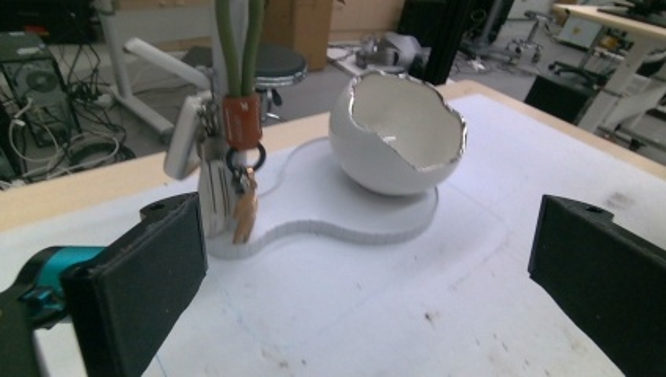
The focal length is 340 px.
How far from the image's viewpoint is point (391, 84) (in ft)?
1.136

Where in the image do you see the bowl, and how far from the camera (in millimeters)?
[398,134], 386 millimeters

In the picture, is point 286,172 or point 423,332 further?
point 286,172

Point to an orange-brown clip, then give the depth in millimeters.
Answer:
(241, 121), 206 millimeters

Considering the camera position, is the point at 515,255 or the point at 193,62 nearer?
the point at 515,255

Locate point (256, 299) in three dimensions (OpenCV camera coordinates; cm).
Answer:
(-5.7, 8.2, 25.2)

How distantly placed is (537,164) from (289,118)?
1465 mm

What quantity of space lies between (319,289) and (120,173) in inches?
9.99

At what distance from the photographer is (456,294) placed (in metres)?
0.282

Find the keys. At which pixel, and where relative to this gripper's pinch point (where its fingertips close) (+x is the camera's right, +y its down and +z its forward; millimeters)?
[245,211], offset (-74, 9, 139)

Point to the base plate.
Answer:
(354,225)

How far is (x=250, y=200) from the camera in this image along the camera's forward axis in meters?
0.250

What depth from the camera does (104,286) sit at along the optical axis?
54mm

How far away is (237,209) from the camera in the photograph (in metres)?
0.248

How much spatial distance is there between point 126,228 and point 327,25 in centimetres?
225.6

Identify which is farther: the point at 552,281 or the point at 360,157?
the point at 360,157

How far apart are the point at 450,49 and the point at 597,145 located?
36.36 inches

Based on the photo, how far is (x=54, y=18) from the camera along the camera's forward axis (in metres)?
2.033

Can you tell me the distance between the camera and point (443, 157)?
34.5 cm

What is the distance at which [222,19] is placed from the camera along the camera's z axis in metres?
0.174

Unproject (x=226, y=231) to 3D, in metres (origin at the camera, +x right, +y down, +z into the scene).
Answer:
(-0.084, 0.034, 0.268)
